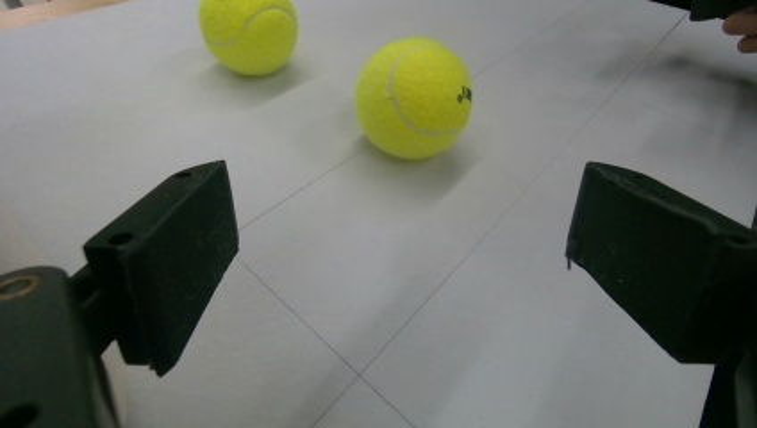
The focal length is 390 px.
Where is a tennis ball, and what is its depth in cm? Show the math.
Location: (413, 93)
Endpoints: (414, 38), (414, 159)
Span in the image = 159 - 38 = 121 px
Physical span ≈ 6.4 cm
Distance = focal length · physical span / span in the image = 390 · 6.4 / 121 = 20.6 cm
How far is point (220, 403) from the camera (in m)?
0.135
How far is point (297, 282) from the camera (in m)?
0.171
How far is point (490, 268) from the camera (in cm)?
18.7
